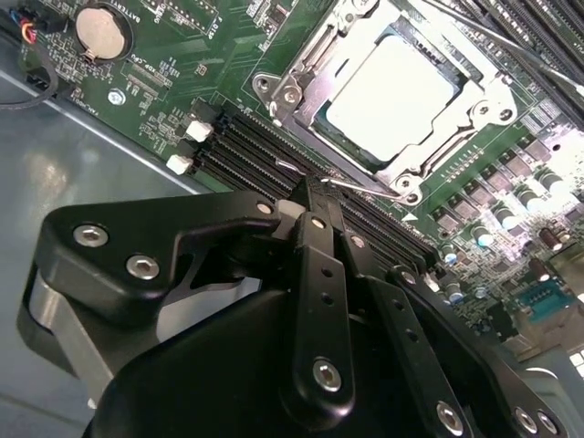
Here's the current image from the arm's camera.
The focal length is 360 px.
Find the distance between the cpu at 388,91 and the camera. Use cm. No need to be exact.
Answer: 15cm.
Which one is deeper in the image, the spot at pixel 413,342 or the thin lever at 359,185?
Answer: The thin lever at 359,185.
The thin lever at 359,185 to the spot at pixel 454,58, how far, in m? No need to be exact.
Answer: 0.07m.
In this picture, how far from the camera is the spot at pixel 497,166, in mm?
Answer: 174mm.
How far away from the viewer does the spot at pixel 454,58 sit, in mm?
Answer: 147mm.
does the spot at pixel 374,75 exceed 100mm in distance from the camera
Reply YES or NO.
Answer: YES.
